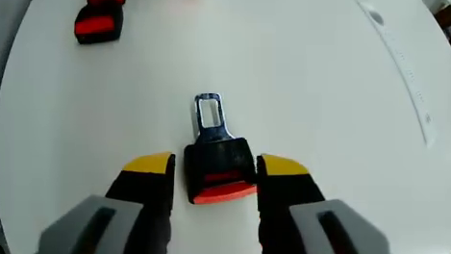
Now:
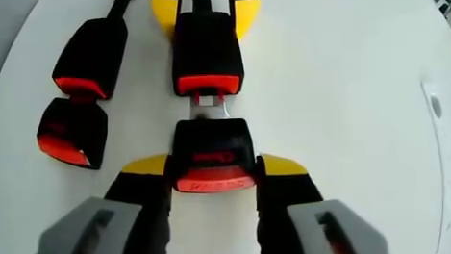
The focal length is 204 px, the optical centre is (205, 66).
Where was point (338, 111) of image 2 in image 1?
[277, 1]
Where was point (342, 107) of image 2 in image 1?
[280, 0]
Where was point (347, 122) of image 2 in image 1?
[285, 7]
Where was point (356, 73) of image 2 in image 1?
out of view
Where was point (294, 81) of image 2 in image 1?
out of view
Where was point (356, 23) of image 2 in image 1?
out of view
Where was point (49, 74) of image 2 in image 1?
[72, 5]
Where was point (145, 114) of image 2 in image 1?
[148, 7]
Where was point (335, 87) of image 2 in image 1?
out of view
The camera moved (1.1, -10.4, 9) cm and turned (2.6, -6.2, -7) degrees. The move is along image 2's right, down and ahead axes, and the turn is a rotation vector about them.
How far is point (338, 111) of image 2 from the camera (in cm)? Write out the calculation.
In image 1: (277, 1)
Lens distortion: too large to triangulate
Depth by eye ≈ 15.4 cm
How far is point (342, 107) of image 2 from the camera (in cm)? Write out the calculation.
In image 1: (280, 0)
Lens distortion: too large to triangulate
Depth by eye ≈ 15.6 cm
